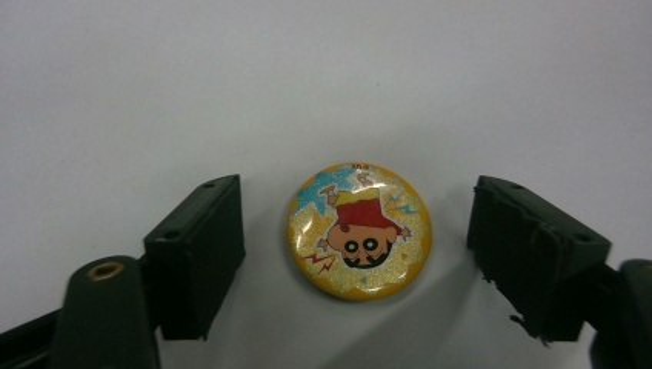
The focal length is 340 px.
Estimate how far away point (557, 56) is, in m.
0.142
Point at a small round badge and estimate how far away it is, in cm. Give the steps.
Pixel: (359, 219)
Opposite edges: (289, 245), (427, 217)
Apparent size = √((427 − 289)² + (245 − 217)²) = 141 px
Physical size ≈ 4.5 cm
Distance from the camera = focal length × physical size / apparent size = 340 × 4.5 / 141 = 10.9 cm
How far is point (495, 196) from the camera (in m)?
0.082
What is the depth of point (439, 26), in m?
0.149
